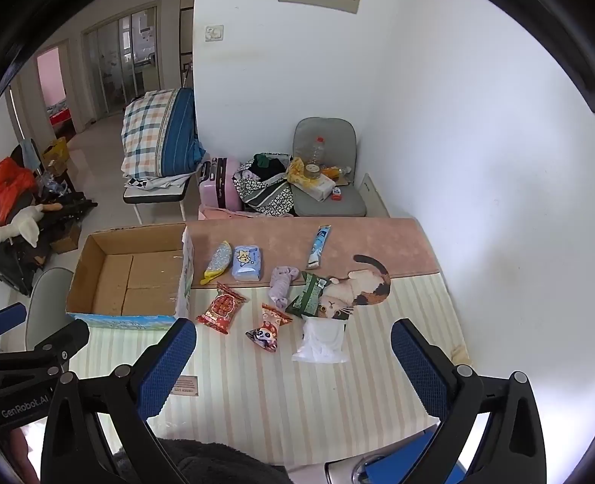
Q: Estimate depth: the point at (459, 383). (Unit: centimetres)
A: approximately 5.6 centimetres
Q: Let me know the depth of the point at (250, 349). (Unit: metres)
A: approximately 0.482 metres
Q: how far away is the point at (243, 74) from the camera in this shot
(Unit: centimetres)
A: approximately 92.6 centimetres
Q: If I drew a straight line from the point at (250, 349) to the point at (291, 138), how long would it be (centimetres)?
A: approximately 116.6 centimetres
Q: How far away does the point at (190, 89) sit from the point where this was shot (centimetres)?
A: approximately 110.4 centimetres
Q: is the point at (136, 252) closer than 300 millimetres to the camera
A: no
